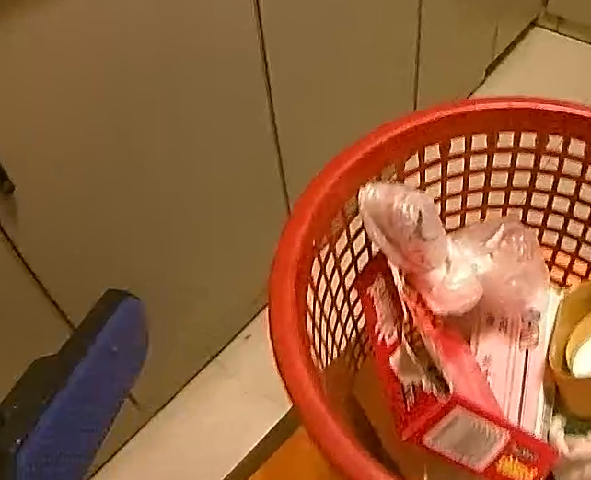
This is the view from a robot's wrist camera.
1. What's the spatial distance between the spot at pixel <83, 361> and the spot at pixel <454, 70>? Measure in inches. Answer in a sentence.
From the spot at pixel <83, 361> to the spot at pixel <454, 70> it is 49.3 in.
2. The spot at pixel <415, 180> vs the spot at pixel <83, 361>: how much deeper into the scene is the first? Measure in inches. Answer in a sentence.
The range offset of the spot at pixel <415, 180> beyond the spot at pixel <83, 361> is 7.1 in.
3. Under 20 in from the camera, the spot at pixel <234, 211>? (yes/no)
no
4. Is the spot at pixel <585, 78> or is the spot at pixel <415, 310> the farther one from the camera? Answer in a sentence.
In this photo, of the spot at pixel <585, 78> and the spot at pixel <415, 310>, the more distant one is the spot at pixel <585, 78>.
5. Which one is more in the foreground, the spot at pixel <166, 424> or the spot at pixel <454, 70>? Answer in a sentence.
From the camera's viewpoint, the closer of the spot at pixel <166, 424> and the spot at pixel <454, 70> is the spot at pixel <166, 424>.
